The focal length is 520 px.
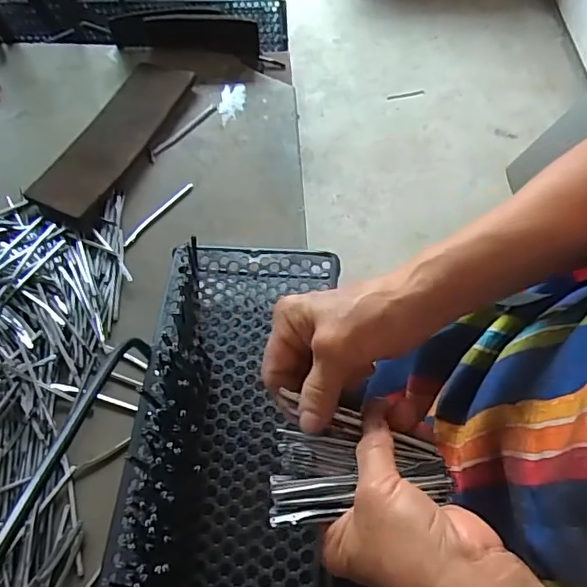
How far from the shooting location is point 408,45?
1521mm

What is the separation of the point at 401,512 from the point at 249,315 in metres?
0.211

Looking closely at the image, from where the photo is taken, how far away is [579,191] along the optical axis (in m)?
0.331

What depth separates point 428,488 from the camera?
311mm

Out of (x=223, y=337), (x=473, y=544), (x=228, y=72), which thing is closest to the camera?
(x=473, y=544)

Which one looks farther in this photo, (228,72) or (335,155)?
(335,155)

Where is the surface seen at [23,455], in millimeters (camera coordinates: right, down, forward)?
(-234, 140, 443)

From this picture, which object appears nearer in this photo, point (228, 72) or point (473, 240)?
point (473, 240)

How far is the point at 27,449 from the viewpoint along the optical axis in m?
0.445

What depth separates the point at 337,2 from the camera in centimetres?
163.5

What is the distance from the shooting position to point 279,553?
1.125ft

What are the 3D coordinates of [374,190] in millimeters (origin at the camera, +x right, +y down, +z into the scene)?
(193, -246, 1246)

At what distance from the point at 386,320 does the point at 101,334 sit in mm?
304

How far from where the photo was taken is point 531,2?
1.599 metres

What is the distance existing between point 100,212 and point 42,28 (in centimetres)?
55.4

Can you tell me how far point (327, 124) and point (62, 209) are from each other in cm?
96.0

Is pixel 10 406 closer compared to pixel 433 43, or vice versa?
pixel 10 406

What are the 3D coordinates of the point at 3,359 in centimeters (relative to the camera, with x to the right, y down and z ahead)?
(-27.1, 6.2, 47.9)

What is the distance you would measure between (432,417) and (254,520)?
0.547 feet

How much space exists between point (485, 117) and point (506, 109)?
0.057m

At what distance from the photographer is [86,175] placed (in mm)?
585

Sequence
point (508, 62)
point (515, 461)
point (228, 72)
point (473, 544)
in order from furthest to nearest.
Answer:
point (508, 62) → point (228, 72) → point (515, 461) → point (473, 544)

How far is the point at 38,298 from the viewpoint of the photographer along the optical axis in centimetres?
50.6
